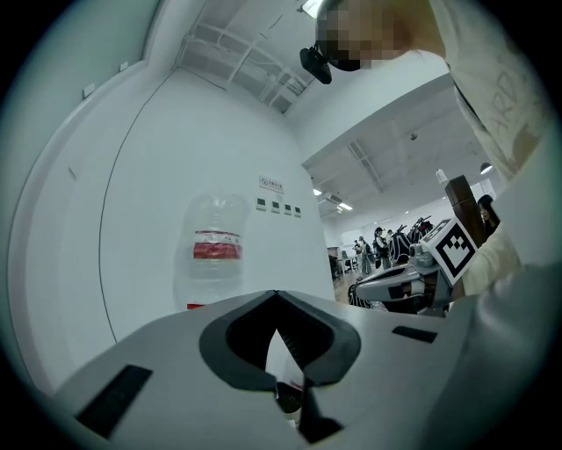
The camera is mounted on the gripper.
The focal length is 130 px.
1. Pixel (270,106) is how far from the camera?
about 5.6 ft
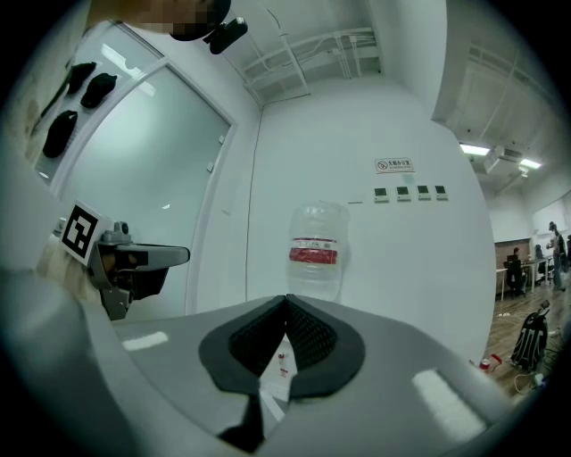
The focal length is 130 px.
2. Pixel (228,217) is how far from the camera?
about 3.8 ft
